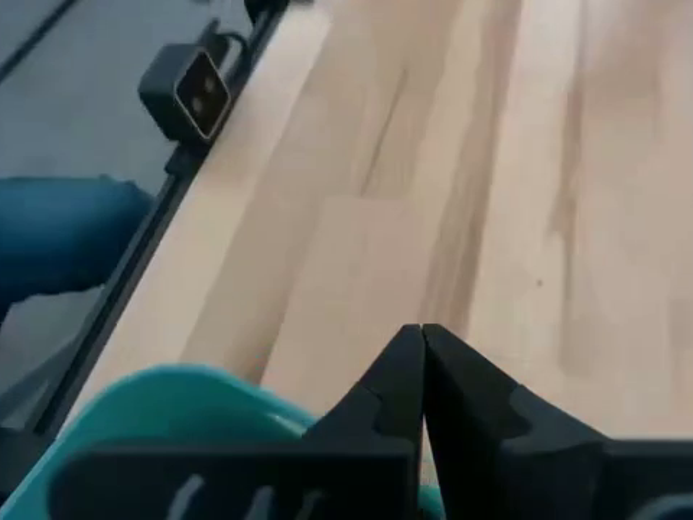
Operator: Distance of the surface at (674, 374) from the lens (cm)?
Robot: 20.1 cm
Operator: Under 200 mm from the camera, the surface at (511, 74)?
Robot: no
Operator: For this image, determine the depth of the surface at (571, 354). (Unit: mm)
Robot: 212 mm
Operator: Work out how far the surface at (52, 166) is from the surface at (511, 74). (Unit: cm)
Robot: 160.2 cm
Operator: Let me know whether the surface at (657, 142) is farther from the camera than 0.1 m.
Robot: yes
